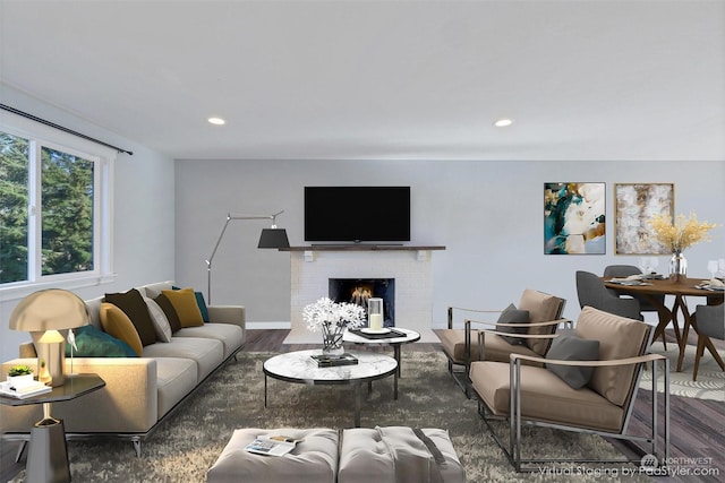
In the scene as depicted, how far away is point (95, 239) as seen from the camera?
4.84 m

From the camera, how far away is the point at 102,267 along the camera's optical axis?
4914 mm

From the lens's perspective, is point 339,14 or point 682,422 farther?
point 682,422

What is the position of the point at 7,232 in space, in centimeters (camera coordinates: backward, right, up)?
(-367, -286, 7)

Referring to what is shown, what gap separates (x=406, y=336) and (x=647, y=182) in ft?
15.8

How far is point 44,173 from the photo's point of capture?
13.5ft

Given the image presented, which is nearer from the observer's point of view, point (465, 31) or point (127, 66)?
point (465, 31)

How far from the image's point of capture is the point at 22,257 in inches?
151

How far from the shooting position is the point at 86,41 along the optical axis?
2658 millimetres

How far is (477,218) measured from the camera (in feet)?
21.5

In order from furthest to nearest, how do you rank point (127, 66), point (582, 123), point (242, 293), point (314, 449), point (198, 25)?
point (242, 293)
point (582, 123)
point (127, 66)
point (198, 25)
point (314, 449)

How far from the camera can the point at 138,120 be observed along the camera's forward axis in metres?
4.43

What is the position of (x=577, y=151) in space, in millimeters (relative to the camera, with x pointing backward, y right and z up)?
(-5828, 2749, 1161)

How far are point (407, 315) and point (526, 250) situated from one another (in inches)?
78.4

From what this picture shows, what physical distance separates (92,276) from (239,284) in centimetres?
208

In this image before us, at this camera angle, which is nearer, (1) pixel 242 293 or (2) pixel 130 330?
(2) pixel 130 330

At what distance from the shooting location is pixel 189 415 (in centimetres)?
320

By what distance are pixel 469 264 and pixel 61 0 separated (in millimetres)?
5501

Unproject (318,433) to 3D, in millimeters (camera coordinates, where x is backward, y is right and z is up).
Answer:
(-2199, -211, -931)

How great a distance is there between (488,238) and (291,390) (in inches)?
155

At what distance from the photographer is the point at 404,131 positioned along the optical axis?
189 inches

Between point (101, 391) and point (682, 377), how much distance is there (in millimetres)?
4691

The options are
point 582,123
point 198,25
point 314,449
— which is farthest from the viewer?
point 582,123
